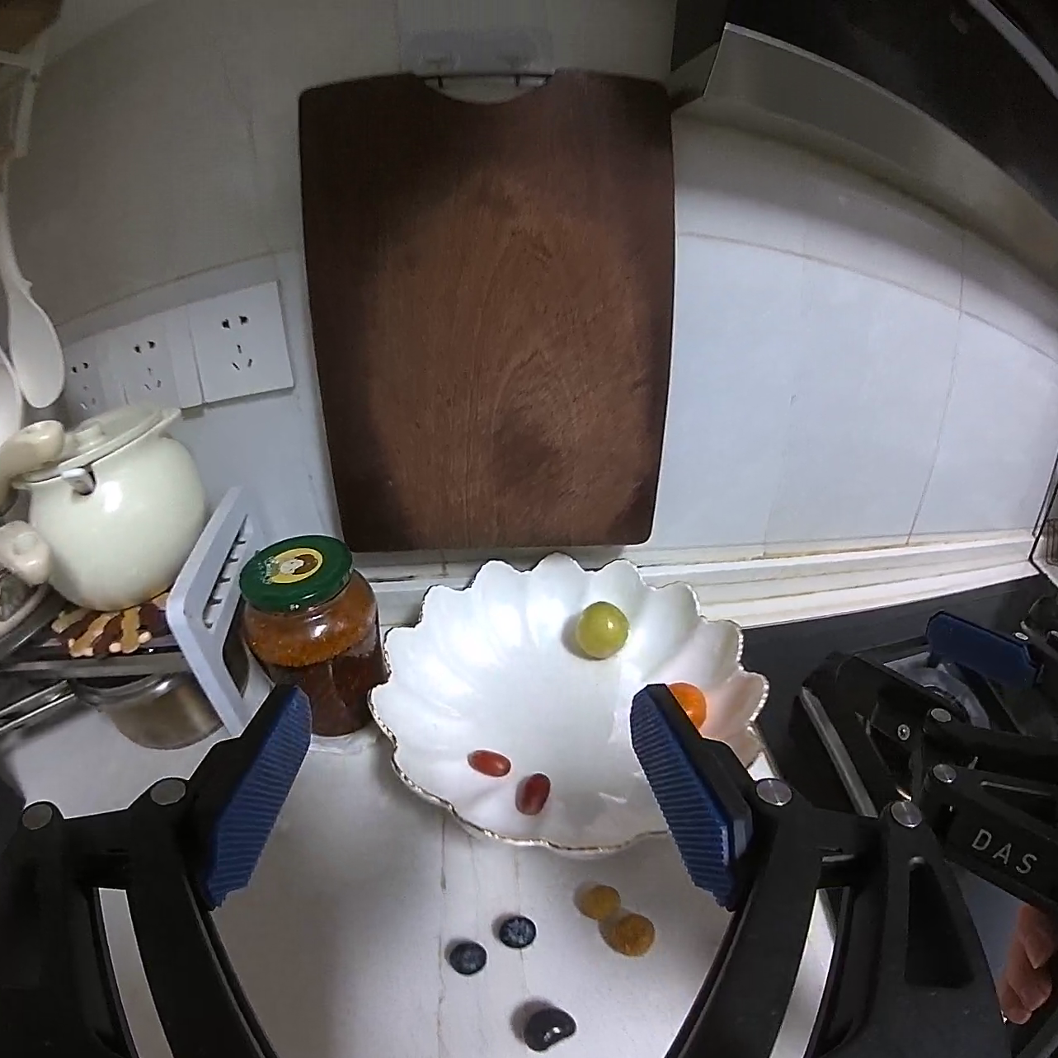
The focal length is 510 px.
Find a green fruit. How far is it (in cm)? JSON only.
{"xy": [601, 627], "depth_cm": 41.6}
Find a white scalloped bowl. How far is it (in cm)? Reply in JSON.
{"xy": [491, 671], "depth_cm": 42.7}
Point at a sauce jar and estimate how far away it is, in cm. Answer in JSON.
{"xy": [308, 619], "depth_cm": 32.3}
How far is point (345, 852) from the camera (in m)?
0.301
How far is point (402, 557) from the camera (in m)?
0.479
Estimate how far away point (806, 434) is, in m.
0.405
